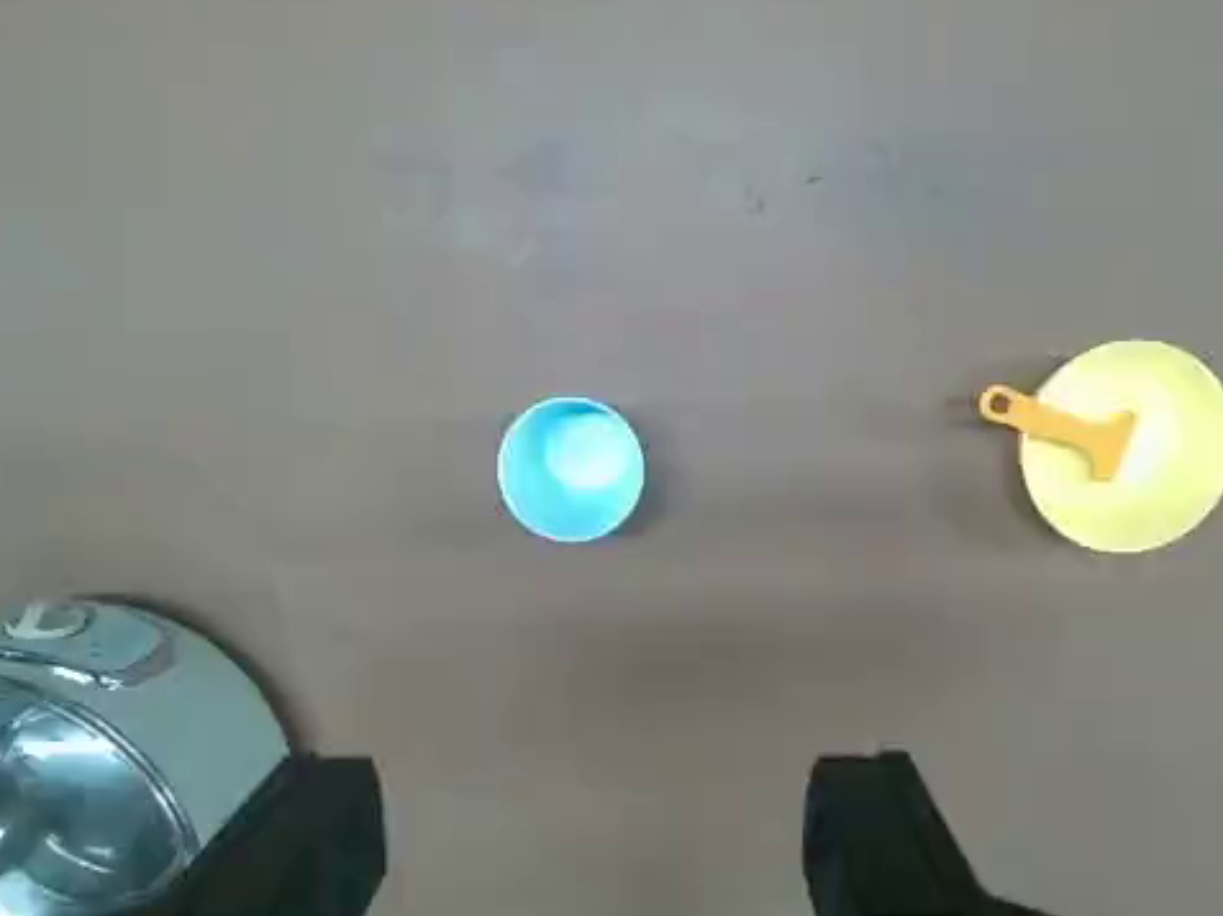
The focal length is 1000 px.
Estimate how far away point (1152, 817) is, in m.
0.631
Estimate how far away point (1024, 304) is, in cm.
58.1
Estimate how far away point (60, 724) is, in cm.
56.0
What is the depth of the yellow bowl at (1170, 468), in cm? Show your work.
Physical span ≈ 11.9 cm
Opposite edges: (1129, 342), (1129, 552)
Apparent span = 552 - 342 = 210 px
Distance = focal length * physical span / apparent span = 1000 * 11.9 / 210 = 56.7 cm
